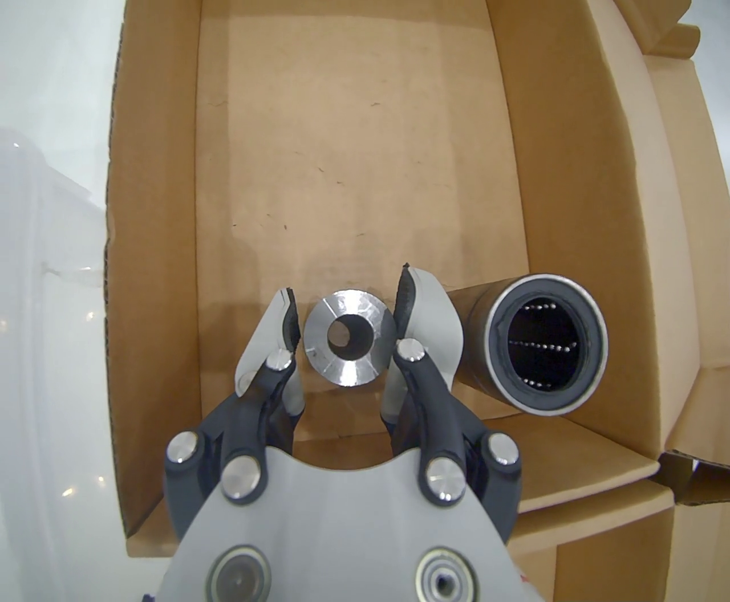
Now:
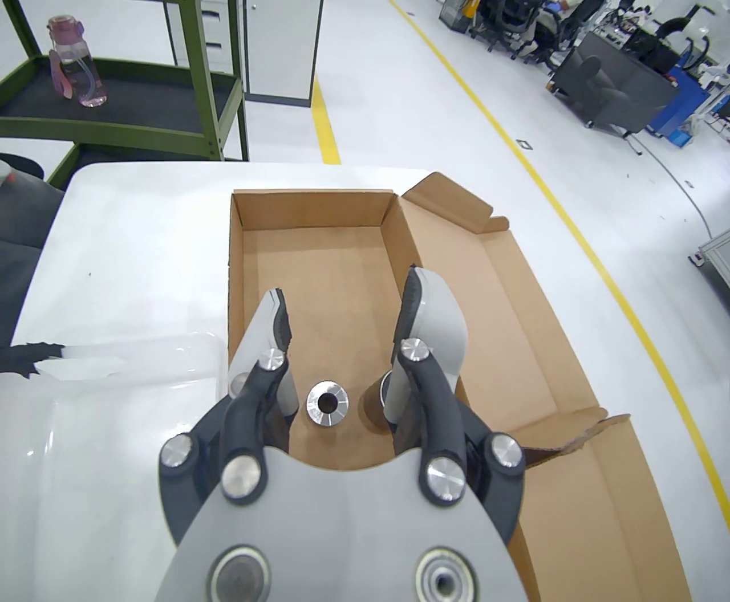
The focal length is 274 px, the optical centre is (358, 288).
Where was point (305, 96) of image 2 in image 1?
out of view
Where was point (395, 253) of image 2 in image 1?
[516, 37]
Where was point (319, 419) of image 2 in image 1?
[331, 373]
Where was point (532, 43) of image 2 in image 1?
out of view
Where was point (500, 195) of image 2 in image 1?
hidden
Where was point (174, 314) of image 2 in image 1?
[73, 133]
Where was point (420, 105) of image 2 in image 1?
out of view
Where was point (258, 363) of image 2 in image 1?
on the gripper
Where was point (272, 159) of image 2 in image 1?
out of view
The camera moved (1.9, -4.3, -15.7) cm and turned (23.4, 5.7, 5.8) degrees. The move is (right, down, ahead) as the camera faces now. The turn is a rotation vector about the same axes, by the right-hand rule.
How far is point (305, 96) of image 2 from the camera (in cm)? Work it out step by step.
In image 1: out of view, so can't triangulate
Estimated depth ≈ 162.3 cm
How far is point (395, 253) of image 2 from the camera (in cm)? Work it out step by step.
In image 1: (516, 37)
Lens distortion: too large to triangulate
Estimated depth ≈ 38.2 cm
